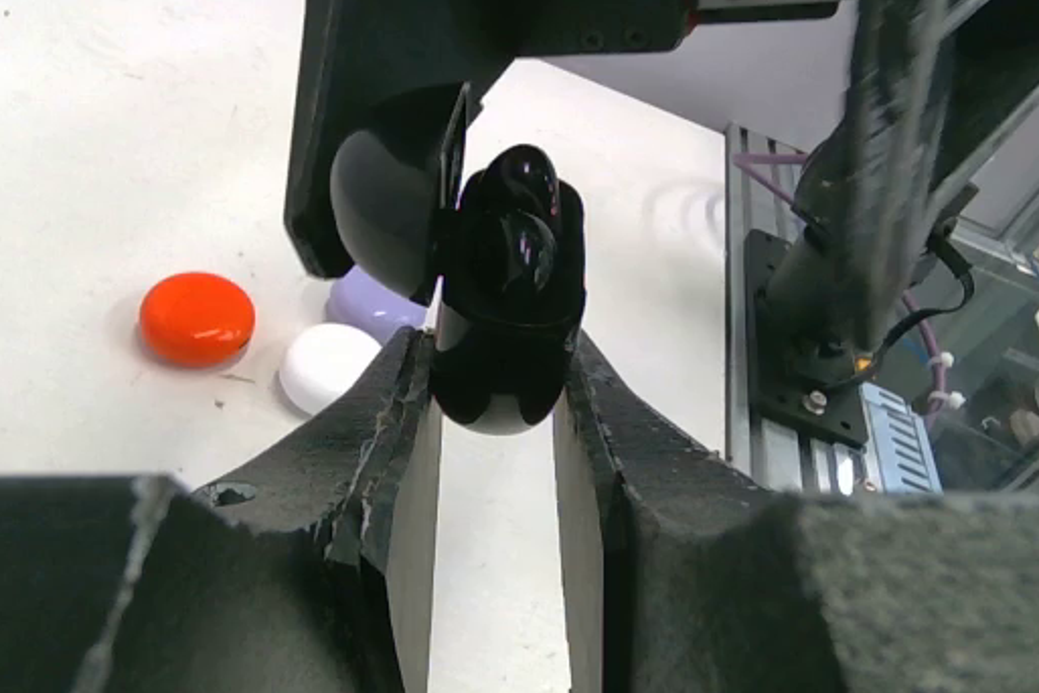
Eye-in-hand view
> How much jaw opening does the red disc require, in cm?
Best guess: 4.7 centimetres.
